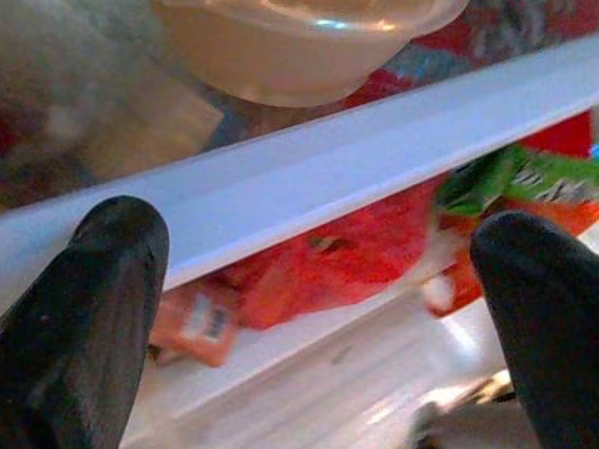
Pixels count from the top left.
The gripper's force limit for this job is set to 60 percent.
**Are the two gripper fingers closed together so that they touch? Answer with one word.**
No

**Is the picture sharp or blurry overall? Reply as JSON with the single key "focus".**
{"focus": "blurry"}

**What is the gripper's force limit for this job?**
The gripper's force limit is 60 percent.

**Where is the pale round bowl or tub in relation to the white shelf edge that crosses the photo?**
The pale round bowl or tub is just above the white shelf edge.

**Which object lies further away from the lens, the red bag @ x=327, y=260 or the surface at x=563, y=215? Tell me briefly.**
The surface at x=563, y=215 lies farther out.

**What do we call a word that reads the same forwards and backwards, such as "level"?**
A word that reads the same forwards and backwards is called a palindrome.

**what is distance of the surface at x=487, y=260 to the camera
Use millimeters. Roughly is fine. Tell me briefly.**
The depth is 100mm.

